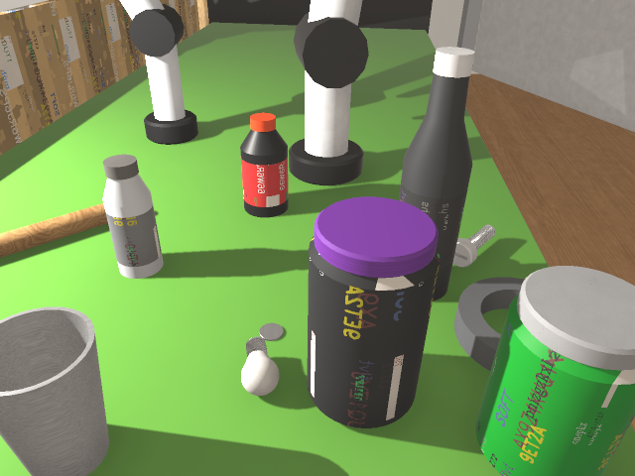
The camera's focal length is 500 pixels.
Operator: Is the jar at 369,308 or is the bolt at 471,245 the farther one from the camera?
Robot: The bolt.
Operator: Which has the larger depth value, the bottle at 264,168 or the spot at 583,336?
Robot: The bottle at 264,168.
Operator: Hey, which is nearer the camera, the spot at 170,101 or the spot at 281,46?
Robot: The spot at 170,101.
Operator: Seen from the camera, which is farther off, the spot at 476,222 or the spot at 184,1?
Robot: The spot at 184,1.
